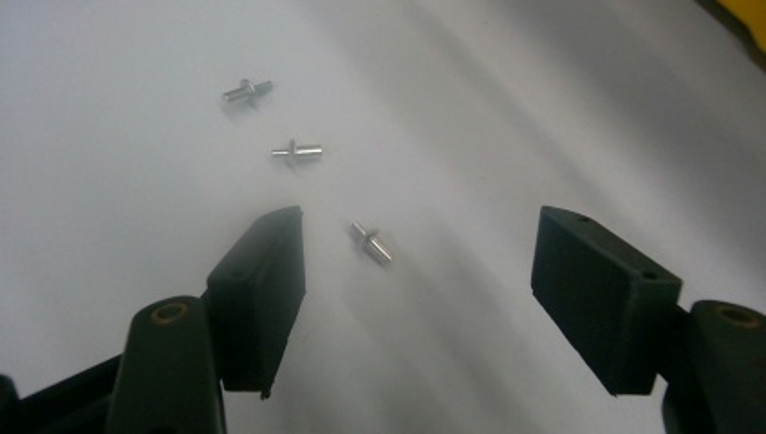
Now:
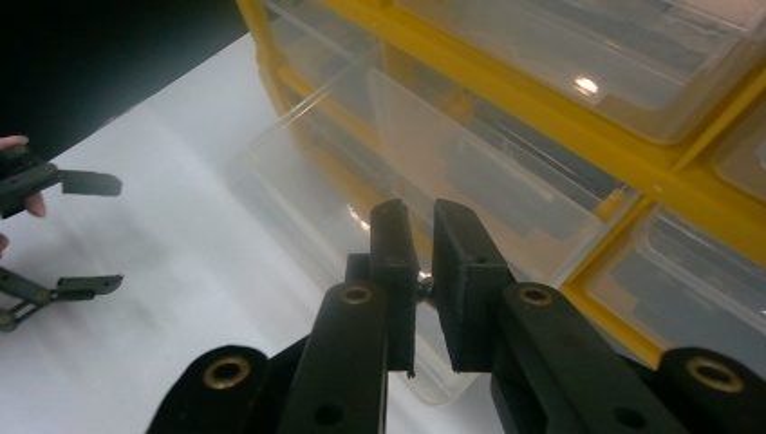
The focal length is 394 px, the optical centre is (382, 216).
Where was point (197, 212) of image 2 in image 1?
out of view
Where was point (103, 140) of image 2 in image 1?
out of view
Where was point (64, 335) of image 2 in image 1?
out of view
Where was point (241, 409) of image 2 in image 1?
on the gripper
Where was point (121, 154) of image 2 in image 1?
out of view
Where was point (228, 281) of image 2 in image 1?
out of view
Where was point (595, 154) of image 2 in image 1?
out of view
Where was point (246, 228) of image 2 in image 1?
out of view
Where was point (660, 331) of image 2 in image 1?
out of view
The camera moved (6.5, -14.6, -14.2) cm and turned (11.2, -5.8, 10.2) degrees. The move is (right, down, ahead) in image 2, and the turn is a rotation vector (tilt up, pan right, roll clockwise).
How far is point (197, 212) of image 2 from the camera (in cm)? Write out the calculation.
Same point in image 1: out of view, so can't triangulate
Depth by eye ≈ 37.9 cm
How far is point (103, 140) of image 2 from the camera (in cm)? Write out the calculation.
Same point in image 1: out of view, so can't triangulate
Depth by eye ≈ 43.6 cm
